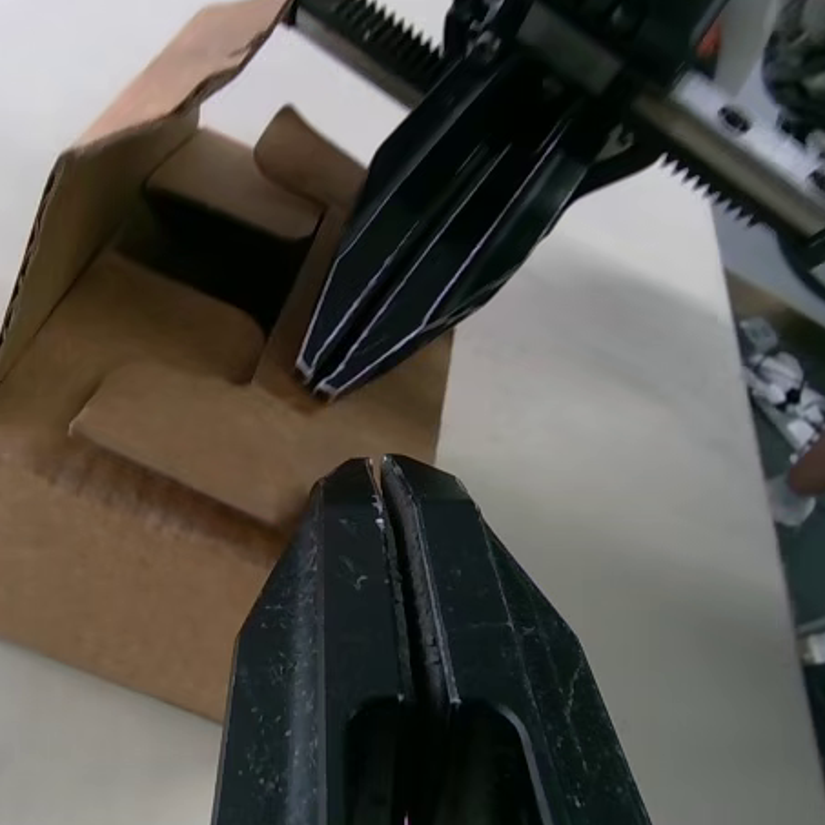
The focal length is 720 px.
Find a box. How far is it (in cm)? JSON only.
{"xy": [146, 447], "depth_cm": 9.6}
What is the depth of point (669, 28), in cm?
11.5
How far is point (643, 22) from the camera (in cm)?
11.5
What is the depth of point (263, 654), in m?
0.06
